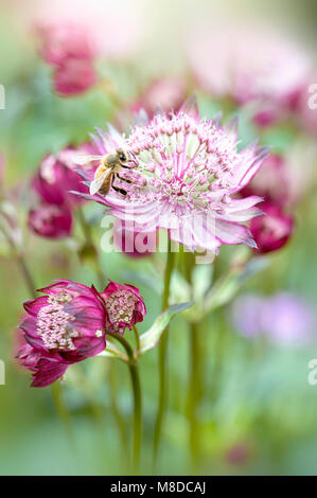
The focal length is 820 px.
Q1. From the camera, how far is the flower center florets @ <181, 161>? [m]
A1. 0.147m.

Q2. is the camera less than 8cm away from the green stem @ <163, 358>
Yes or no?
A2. no

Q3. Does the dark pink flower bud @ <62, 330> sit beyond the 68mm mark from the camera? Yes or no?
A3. yes

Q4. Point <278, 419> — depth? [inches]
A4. Roughly 8.2in from the viewpoint.

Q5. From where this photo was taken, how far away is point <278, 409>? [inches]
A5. It's about 8.2in away.

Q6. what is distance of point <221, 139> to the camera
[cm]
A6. 14.7cm from the camera.

